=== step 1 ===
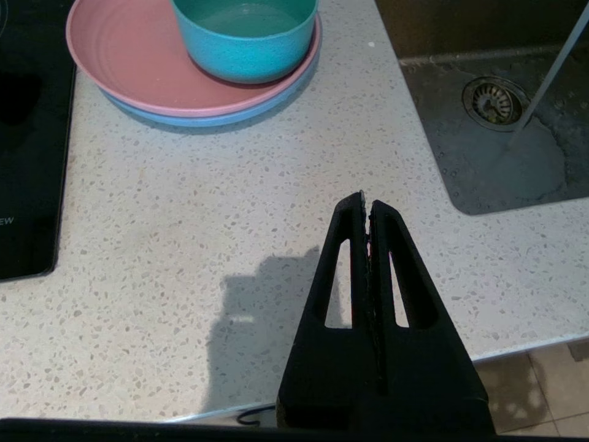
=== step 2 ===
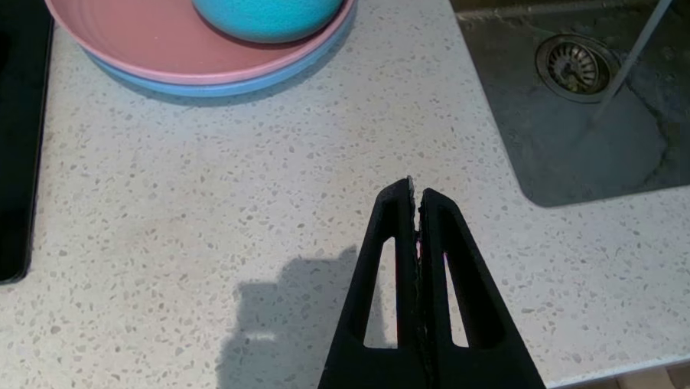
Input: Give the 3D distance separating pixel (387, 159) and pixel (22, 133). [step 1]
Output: 28.9 centimeters
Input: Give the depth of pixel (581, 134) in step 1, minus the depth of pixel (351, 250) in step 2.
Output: 28.4 centimeters
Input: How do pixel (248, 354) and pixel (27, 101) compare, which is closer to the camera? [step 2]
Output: pixel (248, 354)
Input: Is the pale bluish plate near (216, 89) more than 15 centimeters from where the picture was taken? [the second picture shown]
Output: yes
